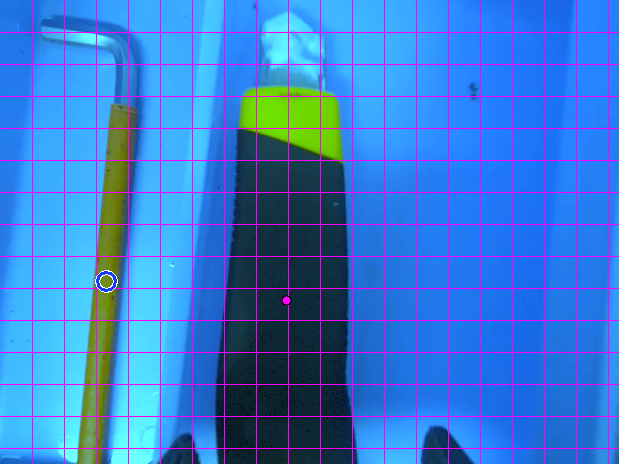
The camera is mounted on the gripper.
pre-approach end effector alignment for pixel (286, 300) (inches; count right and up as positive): -0.1, +1.1
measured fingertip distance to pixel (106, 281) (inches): 4.8
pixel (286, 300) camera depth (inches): 4.1
